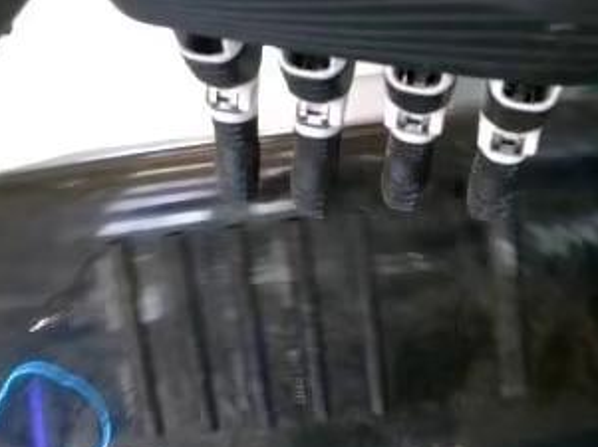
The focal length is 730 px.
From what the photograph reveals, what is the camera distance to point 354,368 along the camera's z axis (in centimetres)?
22.3

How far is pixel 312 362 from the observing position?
0.224m

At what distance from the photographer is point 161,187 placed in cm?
22.6

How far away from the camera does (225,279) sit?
0.735ft

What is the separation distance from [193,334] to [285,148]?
0.212ft

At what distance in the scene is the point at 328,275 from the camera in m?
0.222

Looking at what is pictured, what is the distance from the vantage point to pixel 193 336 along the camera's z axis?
22.5 cm

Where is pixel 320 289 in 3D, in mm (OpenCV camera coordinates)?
(7, 20, 222)

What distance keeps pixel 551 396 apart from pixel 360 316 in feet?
0.218

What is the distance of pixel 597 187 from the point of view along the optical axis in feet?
0.700

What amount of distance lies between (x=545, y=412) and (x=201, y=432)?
110mm

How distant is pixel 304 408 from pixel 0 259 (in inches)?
4.30

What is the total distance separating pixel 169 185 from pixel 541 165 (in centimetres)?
11.5

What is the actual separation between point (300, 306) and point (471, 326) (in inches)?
2.09

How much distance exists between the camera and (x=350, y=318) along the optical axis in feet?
0.729

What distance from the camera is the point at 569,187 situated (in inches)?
8.44

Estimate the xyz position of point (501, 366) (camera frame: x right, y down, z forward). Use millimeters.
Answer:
(63, 45, 219)

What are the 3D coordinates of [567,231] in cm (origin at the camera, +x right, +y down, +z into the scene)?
(8.2, 0.3, 21.5)
